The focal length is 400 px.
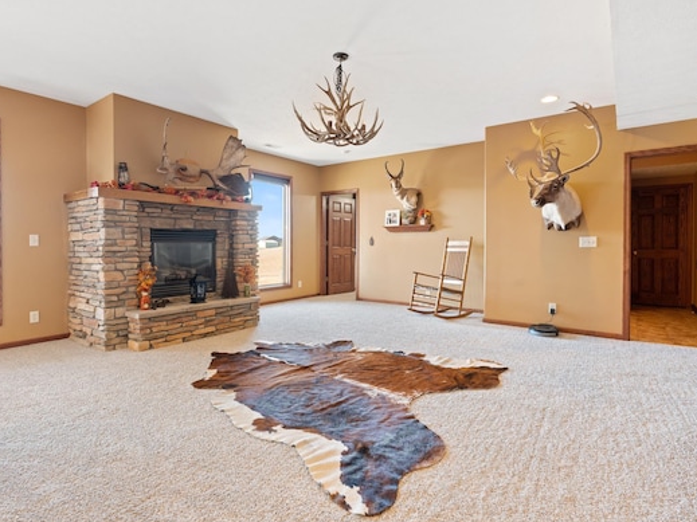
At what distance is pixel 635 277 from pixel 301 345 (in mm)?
6643

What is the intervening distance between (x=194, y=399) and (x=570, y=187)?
444 centimetres

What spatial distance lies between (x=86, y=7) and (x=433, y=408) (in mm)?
3472

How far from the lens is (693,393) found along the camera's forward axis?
9.04ft

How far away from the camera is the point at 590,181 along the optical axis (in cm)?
456

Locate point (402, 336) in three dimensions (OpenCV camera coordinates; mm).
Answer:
(611, 853, 4543)

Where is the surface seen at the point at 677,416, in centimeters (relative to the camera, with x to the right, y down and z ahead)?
(198, 94, 239)

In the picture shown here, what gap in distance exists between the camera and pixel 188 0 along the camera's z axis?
2.60 metres

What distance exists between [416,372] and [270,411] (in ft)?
4.18

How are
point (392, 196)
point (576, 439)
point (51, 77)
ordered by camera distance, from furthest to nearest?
point (392, 196) > point (51, 77) > point (576, 439)

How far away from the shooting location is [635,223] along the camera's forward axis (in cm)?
735

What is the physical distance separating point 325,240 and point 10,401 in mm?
5628

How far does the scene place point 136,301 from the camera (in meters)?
4.14

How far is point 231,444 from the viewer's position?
6.86 feet

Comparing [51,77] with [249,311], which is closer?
[51,77]

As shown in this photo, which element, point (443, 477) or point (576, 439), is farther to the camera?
point (576, 439)

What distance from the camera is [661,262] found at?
7.10 metres

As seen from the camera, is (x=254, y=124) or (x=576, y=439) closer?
(x=576, y=439)

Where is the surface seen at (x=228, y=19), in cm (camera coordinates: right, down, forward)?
(-83, -168, 280)

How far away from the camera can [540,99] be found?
4.23 meters

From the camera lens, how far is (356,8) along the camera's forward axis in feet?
8.68

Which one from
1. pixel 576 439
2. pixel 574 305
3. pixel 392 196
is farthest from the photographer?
pixel 392 196

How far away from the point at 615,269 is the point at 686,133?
1.52m
